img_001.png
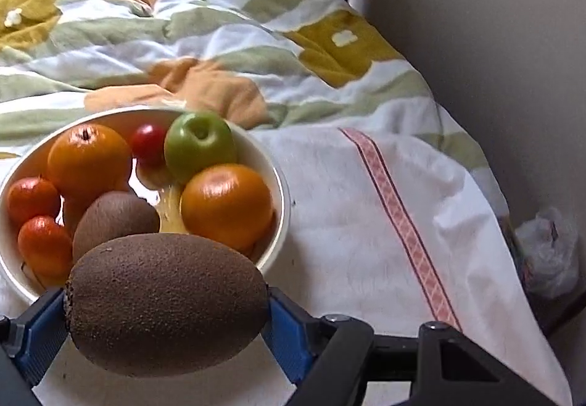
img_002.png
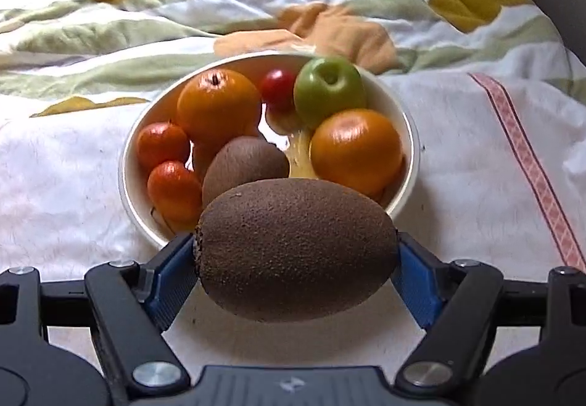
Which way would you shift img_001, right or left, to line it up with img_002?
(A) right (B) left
A
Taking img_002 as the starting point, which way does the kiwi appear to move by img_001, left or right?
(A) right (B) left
B
